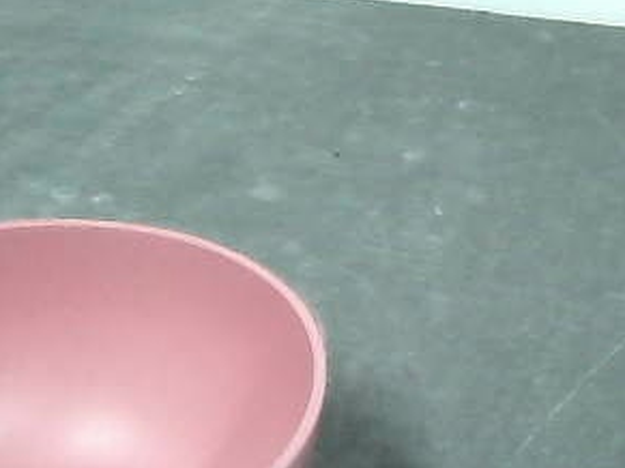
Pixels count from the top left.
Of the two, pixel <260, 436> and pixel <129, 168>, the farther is pixel <129, 168>.
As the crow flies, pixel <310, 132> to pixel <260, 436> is 32 centimetres.
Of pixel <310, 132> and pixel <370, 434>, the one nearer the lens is pixel <370, 434>.
